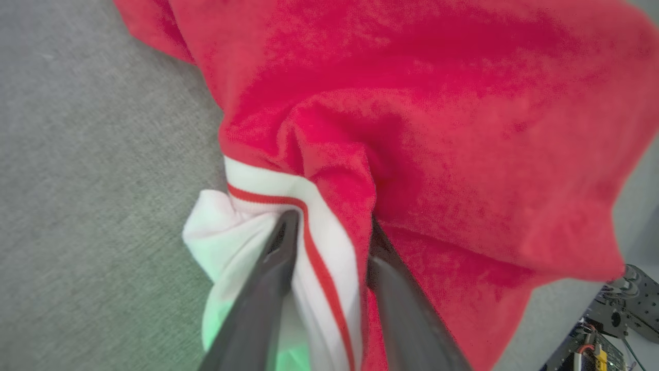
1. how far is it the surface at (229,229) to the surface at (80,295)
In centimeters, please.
roughly 6.1 cm
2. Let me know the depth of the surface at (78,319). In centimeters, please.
About 9.1 cm.
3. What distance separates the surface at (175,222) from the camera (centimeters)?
Estimated at 10.0 cm.
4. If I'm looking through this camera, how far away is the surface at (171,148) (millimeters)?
102 mm from the camera.
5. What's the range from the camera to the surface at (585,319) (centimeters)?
Depth: 14.3 cm.
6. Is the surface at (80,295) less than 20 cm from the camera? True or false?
true
